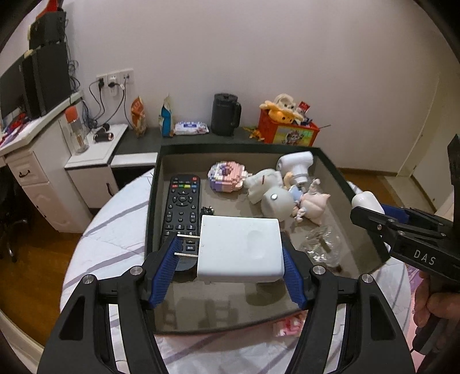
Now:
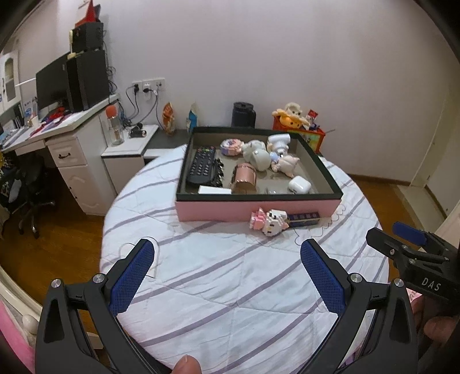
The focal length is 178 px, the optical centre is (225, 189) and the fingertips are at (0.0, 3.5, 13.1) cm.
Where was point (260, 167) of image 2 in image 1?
[279, 217]
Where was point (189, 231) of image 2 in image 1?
[182, 352]
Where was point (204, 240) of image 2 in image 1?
[206, 363]
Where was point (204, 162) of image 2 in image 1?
[185, 216]
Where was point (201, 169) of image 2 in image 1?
[181, 231]
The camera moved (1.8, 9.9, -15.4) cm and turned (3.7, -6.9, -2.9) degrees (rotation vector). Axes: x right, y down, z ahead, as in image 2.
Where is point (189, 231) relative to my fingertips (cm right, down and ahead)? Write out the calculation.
Match in image 1: (182, 352)
Lens distortion: too large to triangulate
Depth by eye ≈ 26.3 cm
Right of the camera ≈ -5.5 cm
Down from the camera ≈ 6.5 cm
From the fingertips = (right, down, depth) - fingertips = (-5.5, 6.5, 26.3) - (0.0, 3.5, 13.1) = (-5.5, 3.0, 13.2) cm
Between the fingers? no
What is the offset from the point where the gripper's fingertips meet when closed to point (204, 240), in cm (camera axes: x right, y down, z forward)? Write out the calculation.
Match in image 1: (206, 363)
Lens distortion: too large to triangulate
Depth by eye ≈ 25.3 cm
Right of the camera ≈ -3.1 cm
Down from the camera ≈ 7.6 cm
From the fingertips = (right, down, depth) - fingertips = (-3.1, 7.6, 25.3) - (0.0, 3.5, 13.1) = (-3.1, 4.1, 12.2) cm
Between the fingers? no
